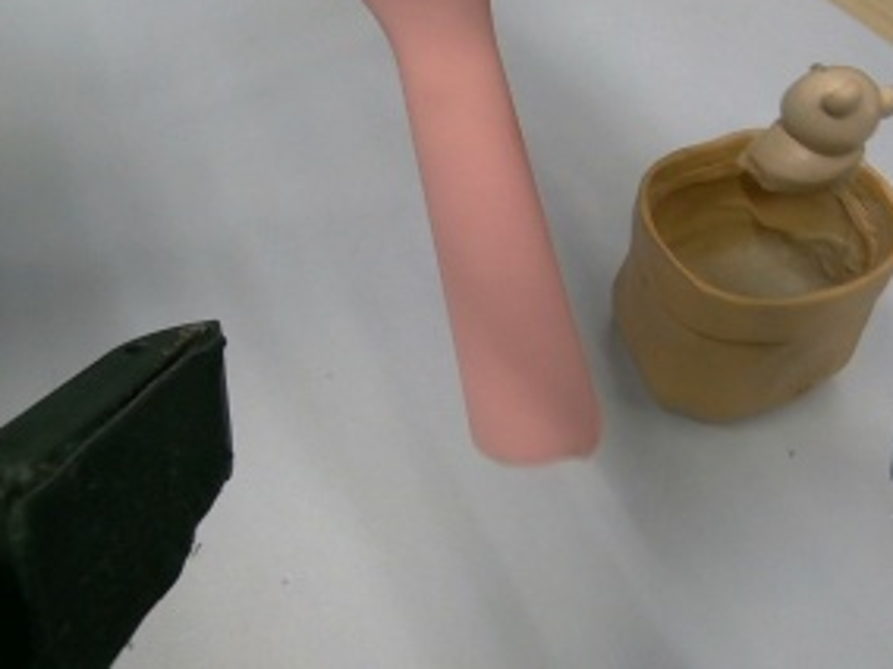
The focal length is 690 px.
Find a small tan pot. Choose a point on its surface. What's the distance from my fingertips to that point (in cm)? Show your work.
Where the fingertips would meet: pixel (546, 331), depth ≈ 11.2 cm
Small tan pot: pixel (759, 268), depth ≈ 24.5 cm
Forward = object depth − fingertip depth = 24.5 − 11.2 = 13.3 cm
Right of the fingertips ≈ 8.7 cm
Down from the fingertips ≈ -1.5 cm
Distance = √(forward² + right² + down²) = √(13.3² + 8.7² + (-1.5)²) = 16.0 cm
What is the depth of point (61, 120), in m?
0.345
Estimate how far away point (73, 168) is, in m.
0.325
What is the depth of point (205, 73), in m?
0.362
